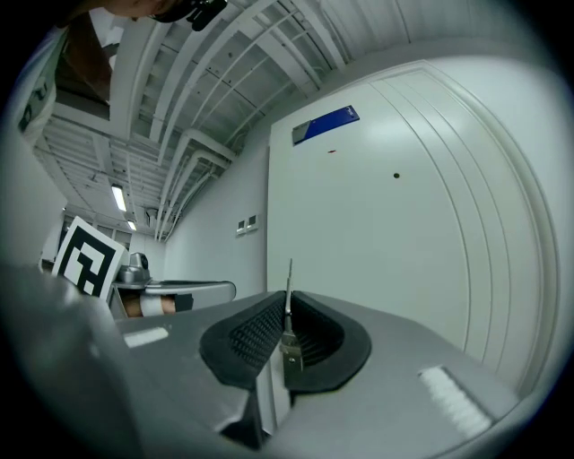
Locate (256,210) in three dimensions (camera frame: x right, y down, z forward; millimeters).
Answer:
(-182, -84, 716)

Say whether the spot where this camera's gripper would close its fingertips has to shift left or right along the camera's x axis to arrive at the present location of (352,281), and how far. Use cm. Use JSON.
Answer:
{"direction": "right", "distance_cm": 15.4}

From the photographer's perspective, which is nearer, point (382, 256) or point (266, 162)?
point (382, 256)

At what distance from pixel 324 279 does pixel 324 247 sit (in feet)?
0.271

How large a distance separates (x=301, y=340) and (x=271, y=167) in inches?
23.07

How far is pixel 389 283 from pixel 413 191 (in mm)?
228

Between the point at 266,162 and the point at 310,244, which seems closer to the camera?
the point at 310,244

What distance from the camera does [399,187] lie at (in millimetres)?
281

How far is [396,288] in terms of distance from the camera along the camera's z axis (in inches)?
9.41

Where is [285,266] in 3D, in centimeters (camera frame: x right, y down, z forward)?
(-1.5, 12.5, 40.2)

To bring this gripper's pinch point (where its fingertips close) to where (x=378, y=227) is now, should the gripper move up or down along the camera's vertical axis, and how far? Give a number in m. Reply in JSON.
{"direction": "up", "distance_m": 0.049}

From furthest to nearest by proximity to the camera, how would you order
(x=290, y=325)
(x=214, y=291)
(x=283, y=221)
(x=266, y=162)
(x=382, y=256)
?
(x=266, y=162)
(x=283, y=221)
(x=382, y=256)
(x=214, y=291)
(x=290, y=325)

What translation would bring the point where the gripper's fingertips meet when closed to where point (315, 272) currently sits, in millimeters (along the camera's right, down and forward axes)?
(73, 72, 244)

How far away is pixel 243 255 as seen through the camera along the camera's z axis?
708 millimetres

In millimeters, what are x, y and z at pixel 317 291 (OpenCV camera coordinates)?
(70, 175, 334)

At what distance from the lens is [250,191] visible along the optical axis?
31.70 inches

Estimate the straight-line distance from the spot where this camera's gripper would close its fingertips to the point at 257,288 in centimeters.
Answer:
56.0

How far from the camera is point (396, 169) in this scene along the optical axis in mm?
291

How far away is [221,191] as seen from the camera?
1.106 metres

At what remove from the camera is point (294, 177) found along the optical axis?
0.468 m

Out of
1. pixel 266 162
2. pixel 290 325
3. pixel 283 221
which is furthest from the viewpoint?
pixel 266 162

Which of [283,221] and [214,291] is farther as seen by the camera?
[283,221]

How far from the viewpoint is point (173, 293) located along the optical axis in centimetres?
8.9

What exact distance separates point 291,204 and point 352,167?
8.78 inches

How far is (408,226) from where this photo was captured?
255 millimetres

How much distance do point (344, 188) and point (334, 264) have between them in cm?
20.9

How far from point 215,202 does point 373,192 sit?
1226 mm
